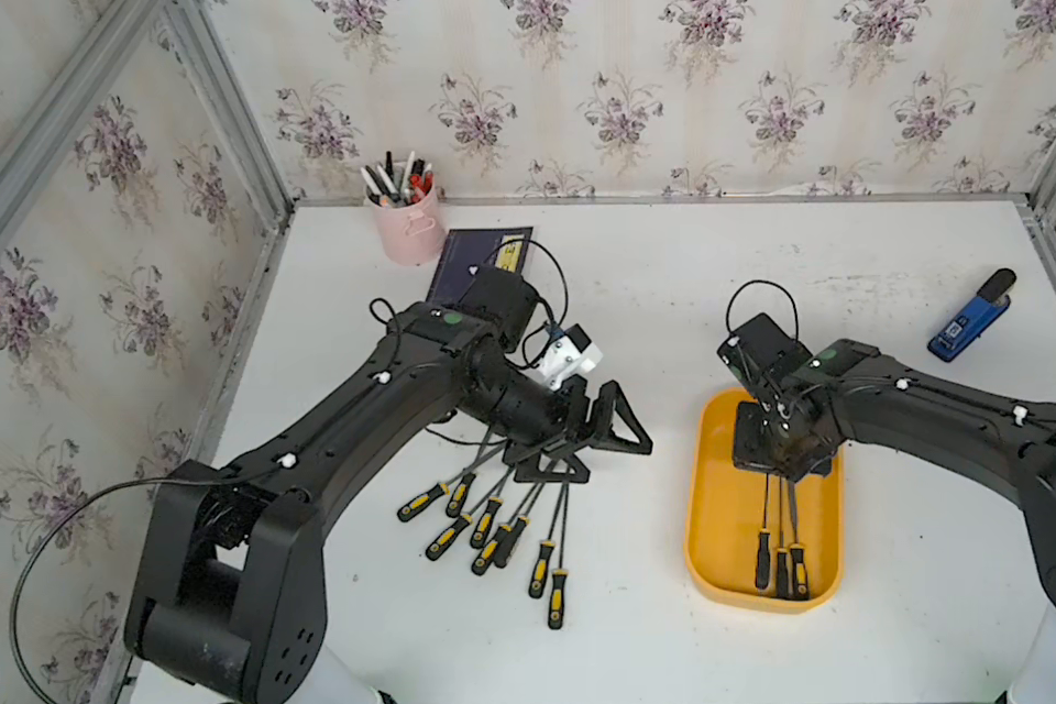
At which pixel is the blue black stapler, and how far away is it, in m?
(991, 299), 1.050 m
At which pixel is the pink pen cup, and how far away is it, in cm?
(406, 200), 105.5 cm
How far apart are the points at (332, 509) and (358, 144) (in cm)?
80.7
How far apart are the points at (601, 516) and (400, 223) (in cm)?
47.4
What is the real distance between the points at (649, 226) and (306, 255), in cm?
50.4
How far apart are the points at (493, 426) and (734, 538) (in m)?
0.321
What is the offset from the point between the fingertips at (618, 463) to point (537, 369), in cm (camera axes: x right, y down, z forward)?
-7.8, -9.6, -1.8
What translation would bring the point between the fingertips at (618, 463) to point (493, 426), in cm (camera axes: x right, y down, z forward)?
-11.1, -5.0, -7.2
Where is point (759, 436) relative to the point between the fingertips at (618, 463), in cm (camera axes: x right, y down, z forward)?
14.3, -2.3, 2.3
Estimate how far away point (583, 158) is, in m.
1.205
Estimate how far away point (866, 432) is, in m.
0.637
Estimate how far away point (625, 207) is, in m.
1.241
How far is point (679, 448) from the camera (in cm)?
95.8
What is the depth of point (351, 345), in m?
0.604
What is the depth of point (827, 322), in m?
1.090
